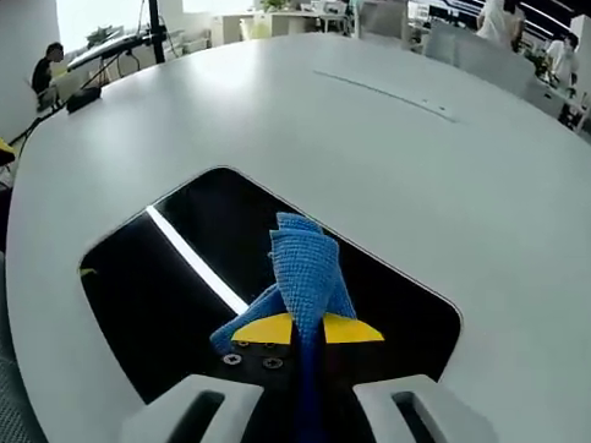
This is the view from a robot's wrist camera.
How far off is pixel (240,178) from whoever took this picture (cm)? Leave out the unit. -> 21.1
Between pixel (181,261) and pixel (422,87), which is nearer the lens? -> pixel (181,261)
What distance is pixel (310,158) from the camera at (cm)? Leave out the unit. -> 23.6
What's the camera's distance to pixel (300,149) (cm)? Leave out the unit. -> 24.6
